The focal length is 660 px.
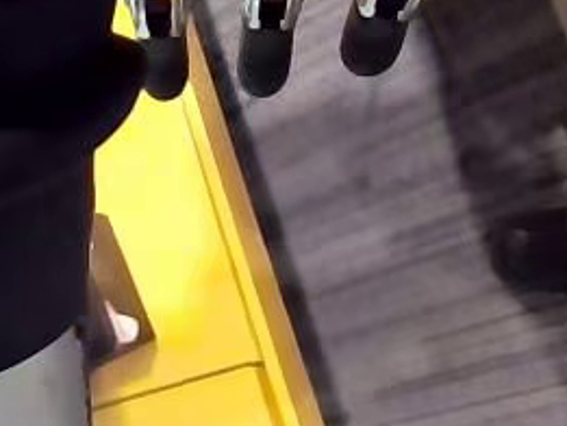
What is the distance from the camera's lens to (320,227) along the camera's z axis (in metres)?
0.667

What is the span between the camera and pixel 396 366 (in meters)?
0.635

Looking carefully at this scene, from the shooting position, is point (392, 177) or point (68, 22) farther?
point (392, 177)

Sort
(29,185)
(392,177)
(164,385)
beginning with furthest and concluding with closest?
(392,177), (164,385), (29,185)

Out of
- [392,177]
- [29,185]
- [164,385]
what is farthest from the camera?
[392,177]

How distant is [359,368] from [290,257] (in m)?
0.125

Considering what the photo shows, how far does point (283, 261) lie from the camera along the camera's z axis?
2.217 feet

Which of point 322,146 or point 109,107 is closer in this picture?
point 109,107

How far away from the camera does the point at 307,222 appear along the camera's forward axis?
67.1 cm

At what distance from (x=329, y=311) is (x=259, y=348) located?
20.6 centimetres

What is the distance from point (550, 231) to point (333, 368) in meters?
0.224

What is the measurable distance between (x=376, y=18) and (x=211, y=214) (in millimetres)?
318

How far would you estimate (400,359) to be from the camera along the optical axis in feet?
2.083

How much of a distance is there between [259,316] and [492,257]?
0.811ft

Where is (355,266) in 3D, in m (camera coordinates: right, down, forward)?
(0.067, 0.051, 0.654)

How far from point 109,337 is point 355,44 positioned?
33.9 centimetres

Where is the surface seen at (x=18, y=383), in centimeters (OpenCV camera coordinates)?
(-2.5, 1.6, 5.9)

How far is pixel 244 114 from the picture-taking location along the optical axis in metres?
0.700

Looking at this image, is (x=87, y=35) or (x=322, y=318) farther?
(x=322, y=318)

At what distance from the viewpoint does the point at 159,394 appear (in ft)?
1.537

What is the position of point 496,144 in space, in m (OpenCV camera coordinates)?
(0.182, -0.059, 0.624)

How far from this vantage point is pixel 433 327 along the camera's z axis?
0.628m

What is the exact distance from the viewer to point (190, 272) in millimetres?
472
